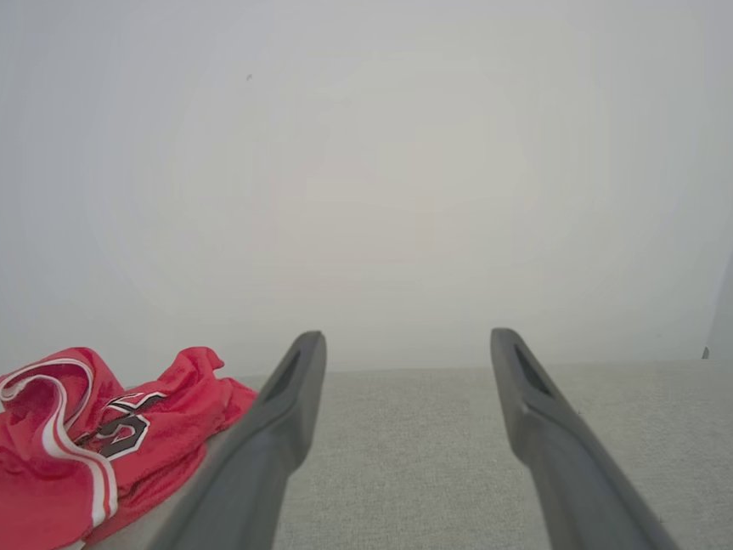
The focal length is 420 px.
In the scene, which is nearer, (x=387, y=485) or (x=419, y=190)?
(x=387, y=485)

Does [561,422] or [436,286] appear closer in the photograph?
[561,422]

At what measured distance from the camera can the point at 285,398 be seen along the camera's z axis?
3.25 inches

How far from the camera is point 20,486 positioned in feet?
0.936

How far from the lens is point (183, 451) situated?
334 mm

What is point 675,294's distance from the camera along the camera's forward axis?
661 mm

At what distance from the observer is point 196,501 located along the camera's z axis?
0.209 ft

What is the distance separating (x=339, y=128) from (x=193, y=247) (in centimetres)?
26.4

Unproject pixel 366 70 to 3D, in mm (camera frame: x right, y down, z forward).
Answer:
(1, -266, 543)

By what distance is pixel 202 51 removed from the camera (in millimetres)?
536

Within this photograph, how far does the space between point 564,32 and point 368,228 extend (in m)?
0.377

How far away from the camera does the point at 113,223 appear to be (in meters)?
0.605

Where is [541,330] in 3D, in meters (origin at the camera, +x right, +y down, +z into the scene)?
(0.294, 0.093, 0.673)

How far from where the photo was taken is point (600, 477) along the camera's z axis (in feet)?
0.197

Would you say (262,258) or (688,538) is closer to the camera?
(688,538)

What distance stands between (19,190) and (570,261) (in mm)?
791

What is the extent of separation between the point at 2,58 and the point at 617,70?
797 millimetres

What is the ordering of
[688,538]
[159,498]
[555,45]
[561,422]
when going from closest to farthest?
[561,422]
[688,538]
[159,498]
[555,45]

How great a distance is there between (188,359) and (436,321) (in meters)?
0.380

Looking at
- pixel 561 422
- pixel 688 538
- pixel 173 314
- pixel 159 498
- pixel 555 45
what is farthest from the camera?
pixel 173 314

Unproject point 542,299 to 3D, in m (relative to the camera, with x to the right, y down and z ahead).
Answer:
(0.288, 0.040, 0.655)

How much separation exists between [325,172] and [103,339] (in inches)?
16.61

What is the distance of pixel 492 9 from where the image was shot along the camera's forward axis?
1.703 feet
